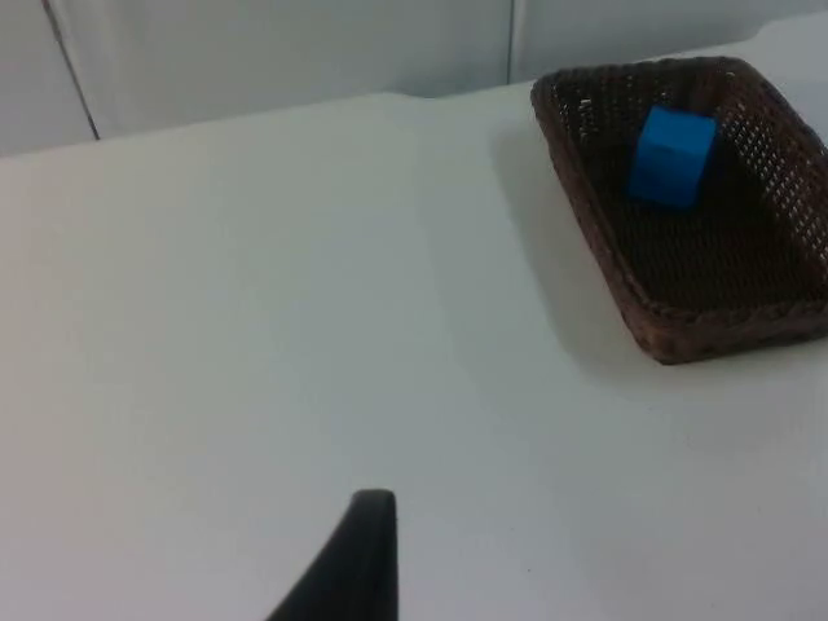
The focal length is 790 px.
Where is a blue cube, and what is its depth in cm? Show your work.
Location: (673, 155)
Opposite edges: (659, 204), (684, 112)
Size in the image = √((684 − 659)² + (204 − 112)²) = 95 px
Actual size ≈ 7.1 cm
Distance = focal length × actual size ÷ size in the image = 790 × 7.1 ÷ 95 = 59.0 cm
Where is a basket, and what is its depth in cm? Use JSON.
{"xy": [686, 261], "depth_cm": 58.3}
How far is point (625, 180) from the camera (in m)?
0.65
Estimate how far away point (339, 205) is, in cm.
65.2
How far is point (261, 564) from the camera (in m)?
0.44
